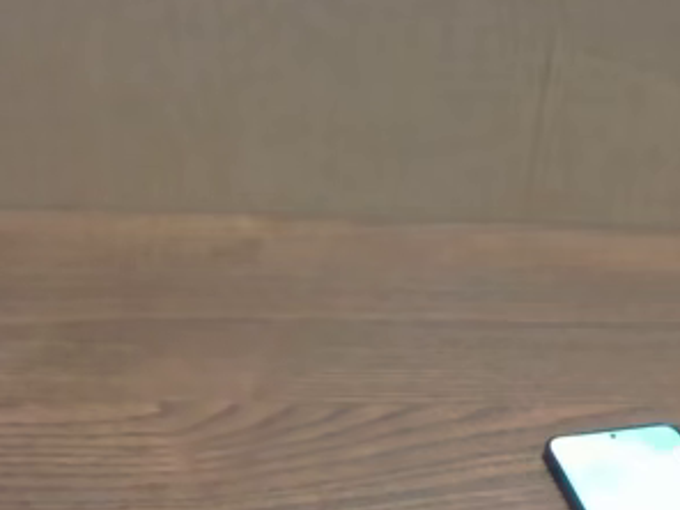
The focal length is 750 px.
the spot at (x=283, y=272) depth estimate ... 53.7 centimeters.
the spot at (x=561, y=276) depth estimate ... 54.2 centimeters.
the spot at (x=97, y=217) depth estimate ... 61.8 centimeters.
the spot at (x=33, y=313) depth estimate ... 48.4 centimeters.
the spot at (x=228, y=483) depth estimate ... 34.6 centimeters.
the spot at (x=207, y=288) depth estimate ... 51.4 centimeters.
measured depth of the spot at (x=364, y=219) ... 62.6 centimeters.
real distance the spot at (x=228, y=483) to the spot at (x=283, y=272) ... 21.2 centimeters.
